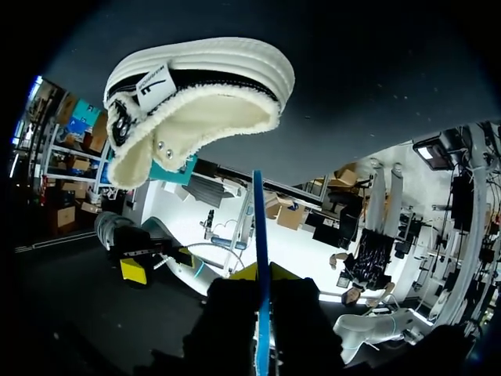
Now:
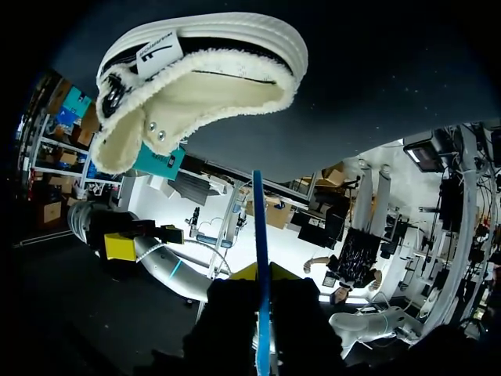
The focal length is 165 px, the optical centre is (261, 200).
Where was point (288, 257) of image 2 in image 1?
[303, 258]
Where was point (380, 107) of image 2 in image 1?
[371, 116]
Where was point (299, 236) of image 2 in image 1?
[314, 237]
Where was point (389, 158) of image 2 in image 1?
[401, 156]
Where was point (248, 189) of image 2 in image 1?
hidden
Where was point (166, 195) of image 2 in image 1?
[181, 198]
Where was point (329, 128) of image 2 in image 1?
[326, 137]
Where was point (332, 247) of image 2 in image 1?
[346, 248]
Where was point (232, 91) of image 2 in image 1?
[228, 112]
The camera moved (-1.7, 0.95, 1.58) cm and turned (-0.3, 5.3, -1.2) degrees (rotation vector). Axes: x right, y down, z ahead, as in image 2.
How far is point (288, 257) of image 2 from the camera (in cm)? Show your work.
Match in image 1: (303, 258)
Lens distortion: small
With the camera's turn undone = (303, 258) rotated by (0.3, -5.3, 1.2) degrees = (286, 257)
Shift in x = 286 - 288 = -2 px, too small to triangulate
Depth by eye ≈ 320.2 cm
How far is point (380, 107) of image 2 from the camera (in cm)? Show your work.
Match in image 1: (371, 116)
Lens distortion: too large to triangulate
Depth by eye ≈ 10.3 cm
